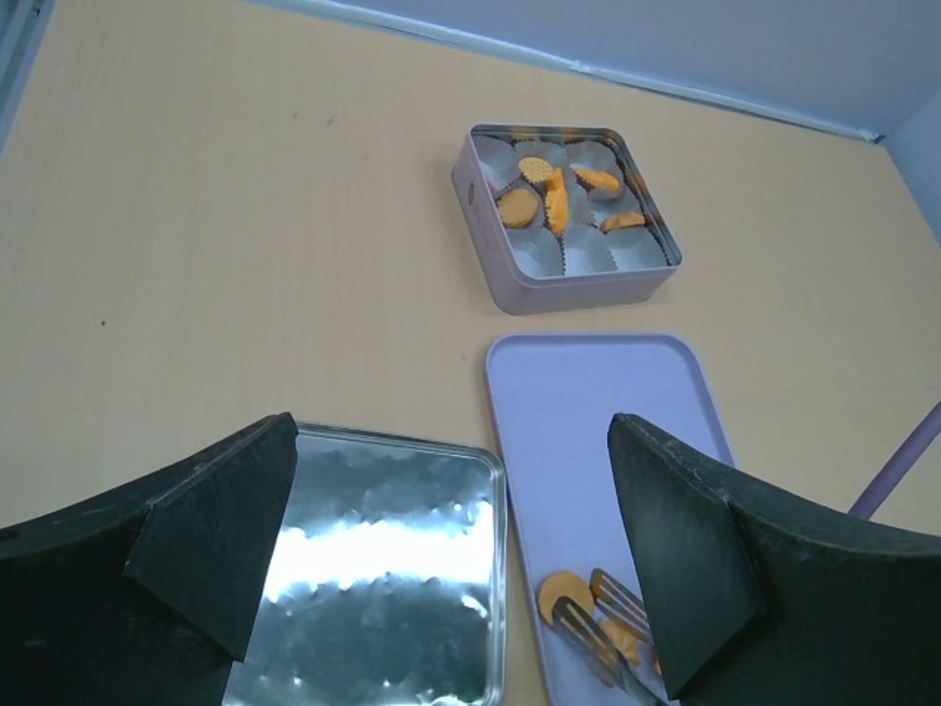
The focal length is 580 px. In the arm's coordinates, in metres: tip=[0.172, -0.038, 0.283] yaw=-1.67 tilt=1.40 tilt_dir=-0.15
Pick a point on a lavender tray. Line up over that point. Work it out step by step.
Lavender tray: at (560, 386)
Where the gripper would land: (347, 576)
Gap right in the picture ≈ 0.168 m
Gap up in the picture ≈ 0.163 m
Picture right, in the arm's axes = (cos(yaw), sin(yaw)) = (cos(-1.67), sin(-1.67)) = (-0.099, -0.995)
Picture up, in the arm's axes = (-sin(yaw), cos(yaw)) = (0.995, -0.099)
Move = gap right · picture right + gap up · picture up = 0.168 · (-0.099, -0.995) + 0.163 · (0.995, -0.099) = (0.146, -0.183) m
Goal = tip + move = (0.172, -0.038) + (0.146, -0.183) = (0.318, -0.221) m
Distance to move = √(0.146² + (-0.183)²) = 0.234 m
Lined up already (within 0.02 m)? 0.234 ≥ 0.02, so no
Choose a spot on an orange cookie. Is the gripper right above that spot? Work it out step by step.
Orange cookie: at (518, 206)
Where the gripper would land: (347, 576)
Gap right in the picture ≈ 0.126 m
Gap up in the picture ≈ 0.334 m
Picture right, in the arm's axes = (cos(yaw), sin(yaw)) = (cos(-1.67), sin(-1.67)) = (-0.099, -0.995)
Picture up, in the arm's axes = (-sin(yaw), cos(yaw)) = (0.995, -0.099)
Move = gap right · picture right + gap up · picture up = 0.126 · (-0.099, -0.995) + 0.334 · (0.995, -0.099) = (0.320, -0.158) m
Goal = tip + move = (0.172, -0.038) + (0.320, -0.158) = (0.492, -0.196) m
Distance to move = √(0.320² + (-0.158)²) = 0.357 m
Lined up (within 0.02 m)? 0.357 ≥ 0.02, so no
